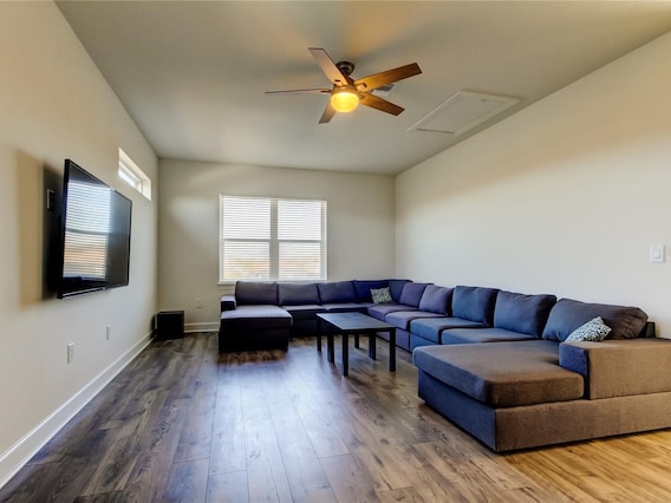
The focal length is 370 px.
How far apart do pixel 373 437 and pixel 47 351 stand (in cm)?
208

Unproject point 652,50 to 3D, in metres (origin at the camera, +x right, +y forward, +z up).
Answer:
(2.30, 2.71, 1.46)

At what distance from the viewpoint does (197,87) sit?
331cm

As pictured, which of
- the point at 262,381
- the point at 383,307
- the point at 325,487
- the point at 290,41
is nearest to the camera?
the point at 325,487

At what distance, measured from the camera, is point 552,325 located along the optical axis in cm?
315

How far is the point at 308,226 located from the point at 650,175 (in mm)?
4571

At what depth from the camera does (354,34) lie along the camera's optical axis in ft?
8.36

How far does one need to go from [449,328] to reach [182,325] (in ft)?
12.1

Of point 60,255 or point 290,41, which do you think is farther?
point 290,41

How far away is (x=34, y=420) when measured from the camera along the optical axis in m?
2.10

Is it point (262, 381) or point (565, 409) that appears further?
point (262, 381)

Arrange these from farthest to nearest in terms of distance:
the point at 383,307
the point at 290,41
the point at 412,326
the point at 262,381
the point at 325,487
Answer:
the point at 383,307, the point at 412,326, the point at 262,381, the point at 290,41, the point at 325,487

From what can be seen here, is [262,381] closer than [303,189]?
Yes

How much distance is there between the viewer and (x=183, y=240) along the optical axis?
5.72 metres

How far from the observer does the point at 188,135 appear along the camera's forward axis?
15.0ft

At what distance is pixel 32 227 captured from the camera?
207 cm

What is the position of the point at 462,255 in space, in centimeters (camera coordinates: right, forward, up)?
(169, 495, -6)

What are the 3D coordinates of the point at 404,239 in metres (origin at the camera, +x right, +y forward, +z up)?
(1.21, 6.49, 0.22)

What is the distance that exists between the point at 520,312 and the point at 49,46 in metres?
4.18

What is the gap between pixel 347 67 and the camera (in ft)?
9.57

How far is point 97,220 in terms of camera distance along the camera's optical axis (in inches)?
106

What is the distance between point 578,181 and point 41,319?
4.19 m

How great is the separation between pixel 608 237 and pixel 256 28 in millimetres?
3139
